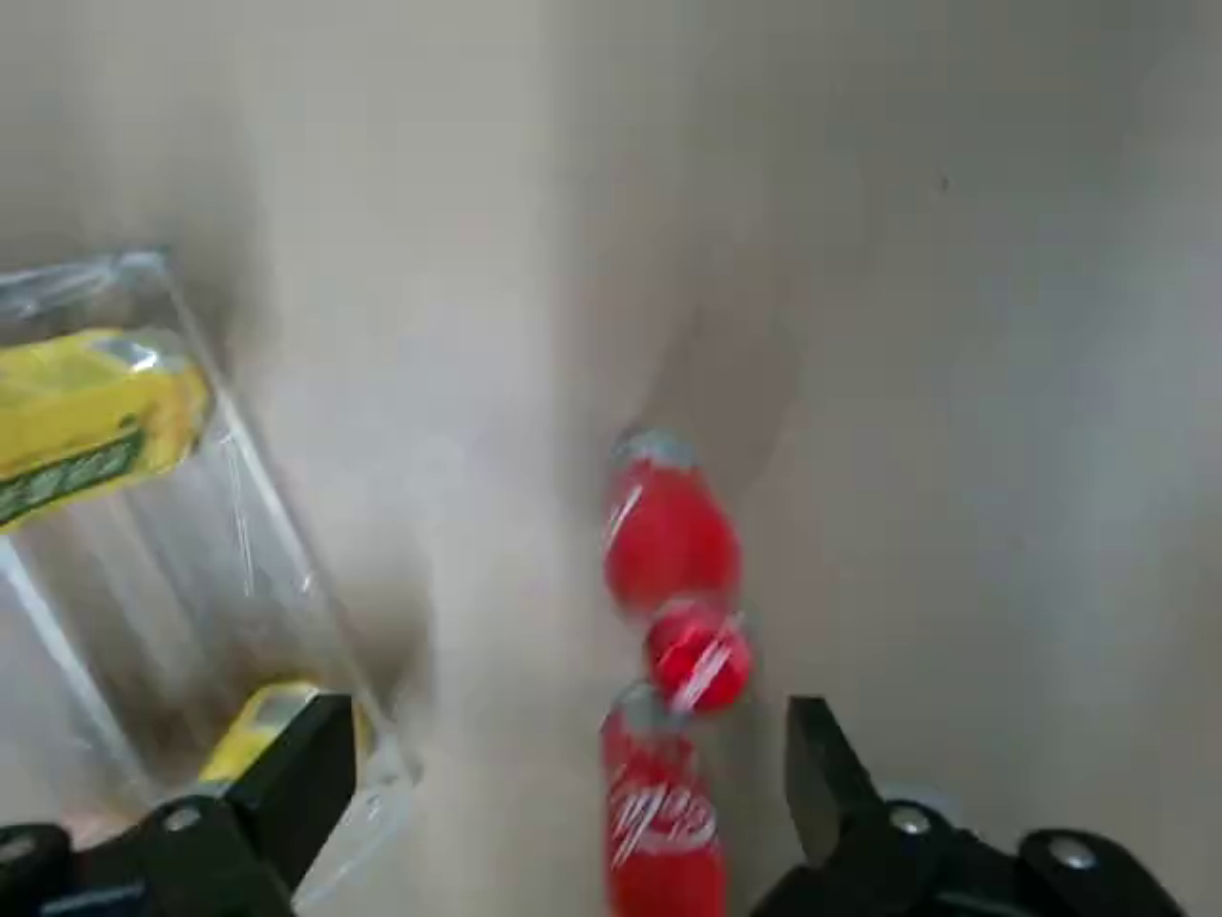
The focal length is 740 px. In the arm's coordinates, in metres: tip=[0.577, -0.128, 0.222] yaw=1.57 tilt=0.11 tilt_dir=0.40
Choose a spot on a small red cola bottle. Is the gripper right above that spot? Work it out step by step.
Small red cola bottle: at (663, 849)
Going straight down, the gripper lands at: (586, 469)
Gap right in the image ~ 0.030 m
Gap up in the image ~ -0.134 m
Image right, in the arm's axes = (cos(yaw), sin(yaw)) = (cos(1.57), sin(1.57)) = (0.001, 1.000)
Image up, in the arm's axes = (-sin(yaw), cos(yaw)) = (-1.000, 0.001)
Move = gap right * image right + gap up * image up = 0.030 * (0.001, 1.000) + (-0.134) * (-1.000, 0.001) = (0.134, 0.030) m
New position = tip + move = (0.577, -0.128) + (0.134, 0.030) = (0.711, -0.098) m
Distance to move = sqrt(0.134**2 + 0.030**2) = 0.137 m
Lined up (within 0.02 m)? 0.137 >= 0.02, so no
